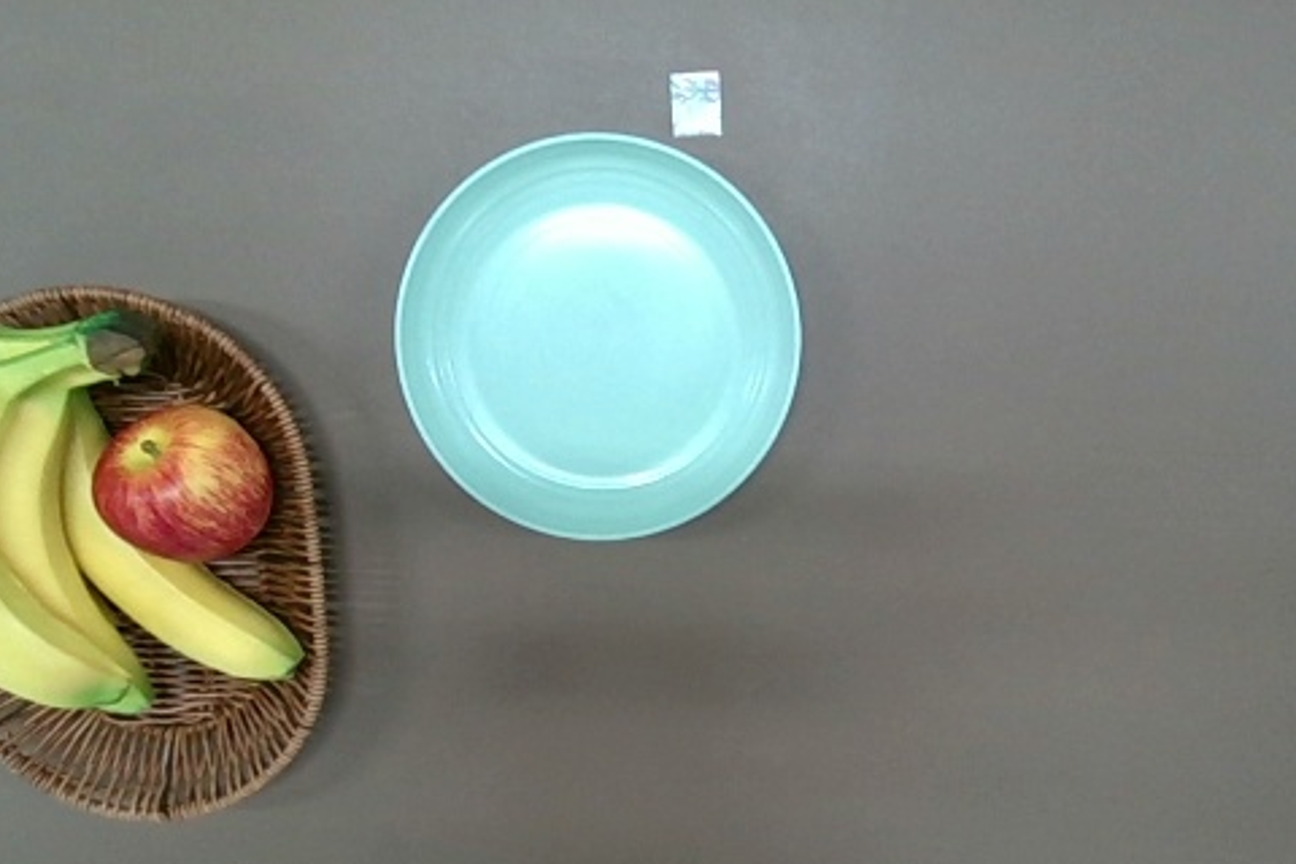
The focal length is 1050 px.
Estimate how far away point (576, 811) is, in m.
0.592
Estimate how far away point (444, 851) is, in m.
0.598
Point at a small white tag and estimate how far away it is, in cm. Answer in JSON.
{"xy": [700, 103], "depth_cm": 51.0}
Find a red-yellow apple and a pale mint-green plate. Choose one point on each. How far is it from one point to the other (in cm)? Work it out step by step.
Red-yellow apple: pixel (187, 481), depth ≈ 47.4 cm
Pale mint-green plate: pixel (598, 333), depth ≈ 52.7 cm
Gap across the image ≈ 19.8 cm
Depth gap = 52.7 − 47.4 = 5.3 cm
Distance = √(gap across the image² + depth gap²) = √(19.8² + 5.3²) = 20.5 cm
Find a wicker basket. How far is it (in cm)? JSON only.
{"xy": [203, 751], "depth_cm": 56.5}
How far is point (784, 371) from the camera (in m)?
0.516
